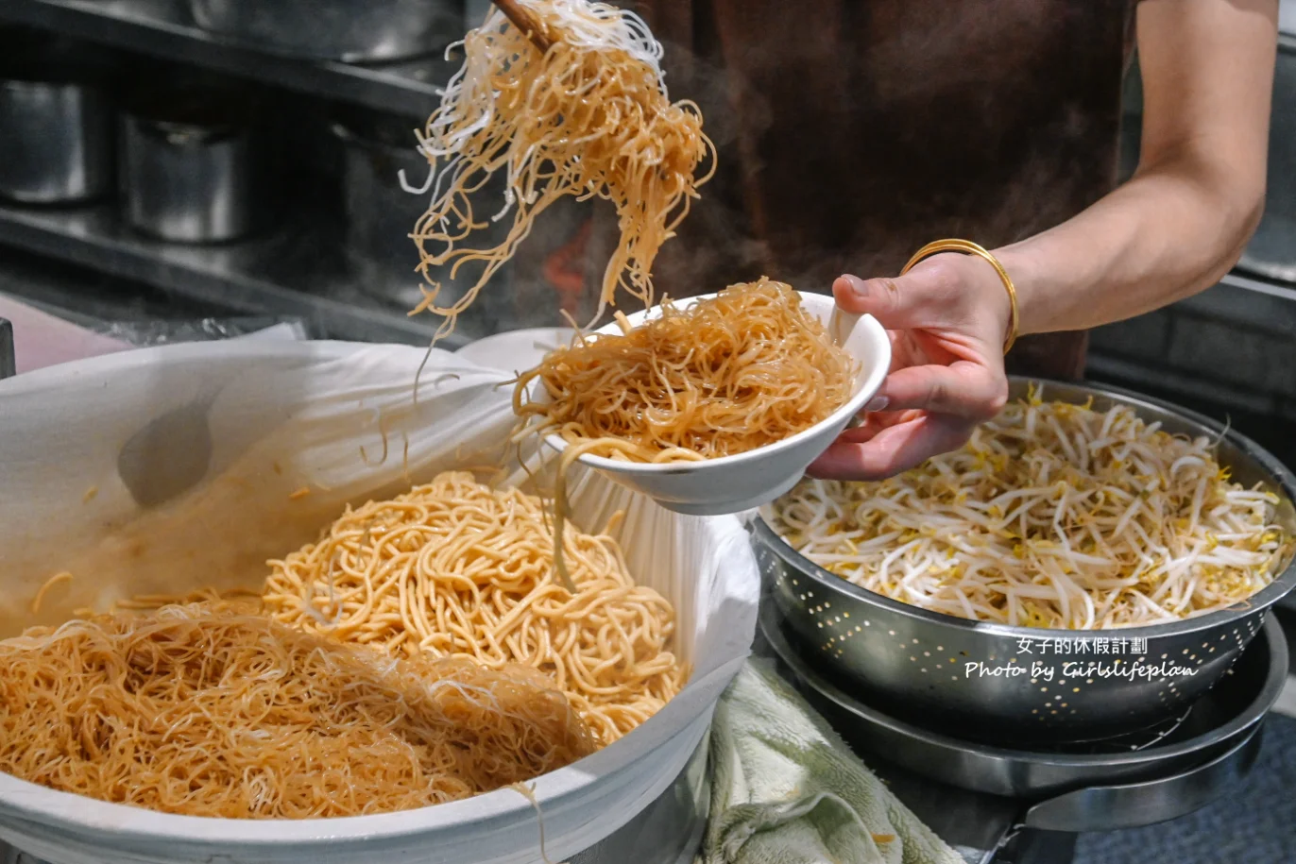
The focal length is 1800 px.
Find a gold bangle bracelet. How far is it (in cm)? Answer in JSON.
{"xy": [980, 254], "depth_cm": 79.2}
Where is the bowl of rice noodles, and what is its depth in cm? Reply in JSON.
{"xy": [709, 396], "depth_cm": 73.7}
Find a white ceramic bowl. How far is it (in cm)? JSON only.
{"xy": [765, 460], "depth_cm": 67.7}
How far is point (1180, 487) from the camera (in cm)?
89.8
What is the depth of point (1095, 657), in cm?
75.0
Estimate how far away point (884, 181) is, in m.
0.963
